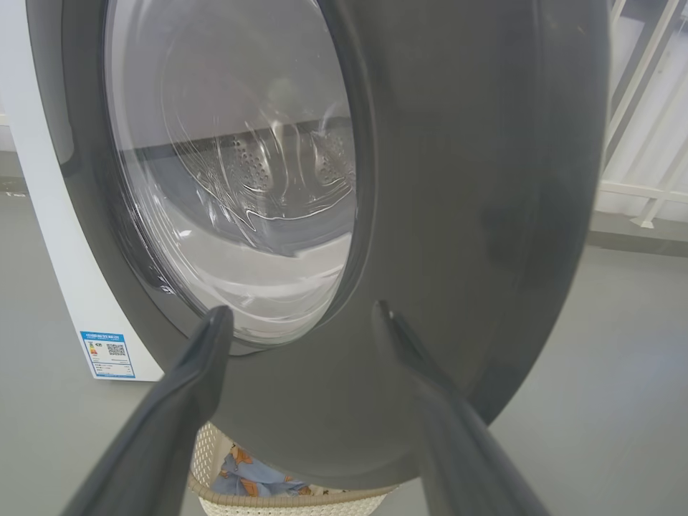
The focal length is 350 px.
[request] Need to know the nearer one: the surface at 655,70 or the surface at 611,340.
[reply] the surface at 611,340
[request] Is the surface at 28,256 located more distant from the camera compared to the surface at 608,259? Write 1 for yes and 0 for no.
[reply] 0
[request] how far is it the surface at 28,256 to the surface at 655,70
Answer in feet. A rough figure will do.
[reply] ~6 feet
